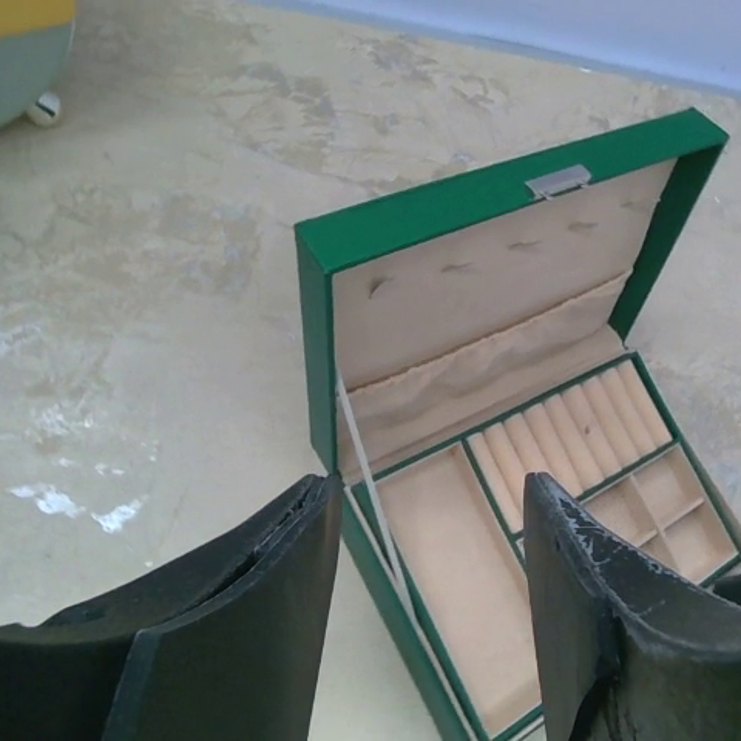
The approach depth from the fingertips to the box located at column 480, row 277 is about 7.4 inches.
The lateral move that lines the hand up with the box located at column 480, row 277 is 0.6 inches to the right.
